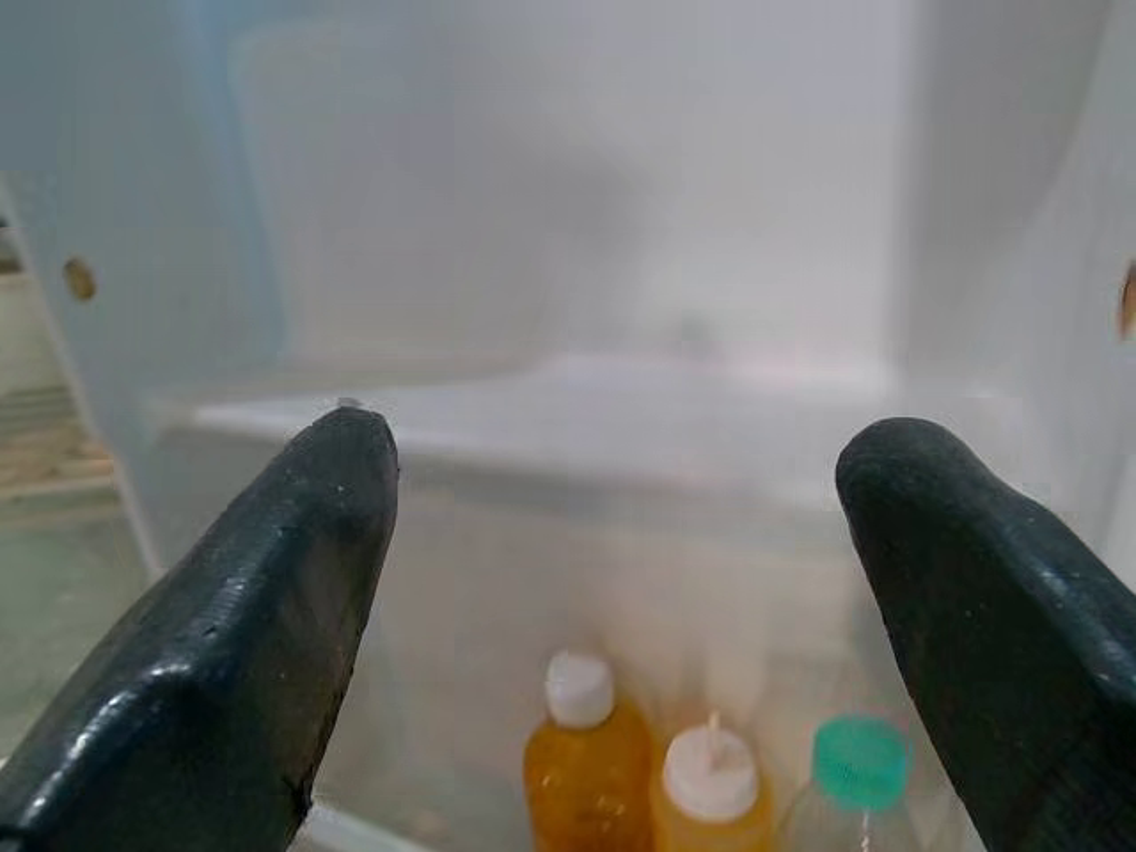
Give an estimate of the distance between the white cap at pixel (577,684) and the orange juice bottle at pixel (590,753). 3.1 centimetres.
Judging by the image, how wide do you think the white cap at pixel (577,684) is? 3.0 centimetres.
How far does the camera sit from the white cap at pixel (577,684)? 31.5 centimetres.
